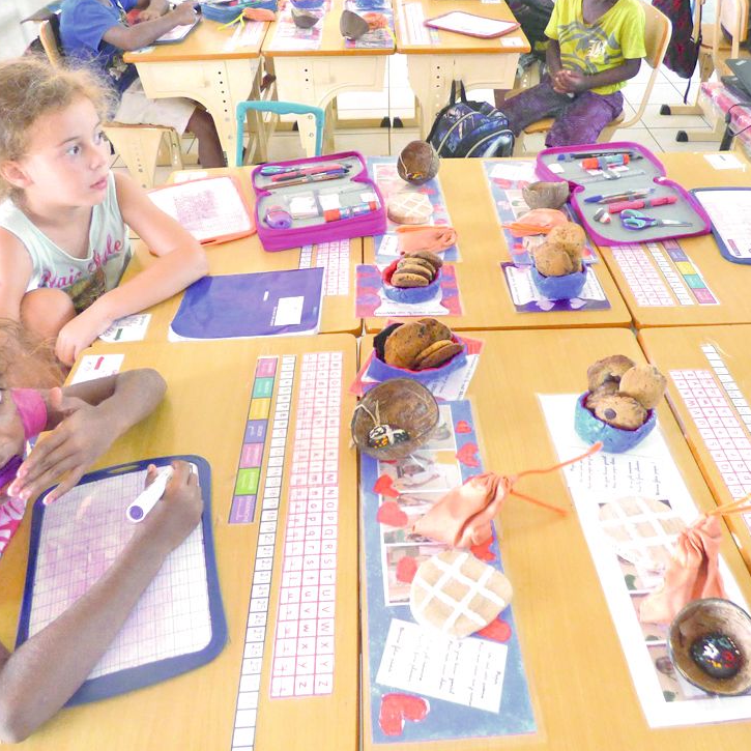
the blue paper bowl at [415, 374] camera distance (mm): 976
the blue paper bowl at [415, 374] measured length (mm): 120
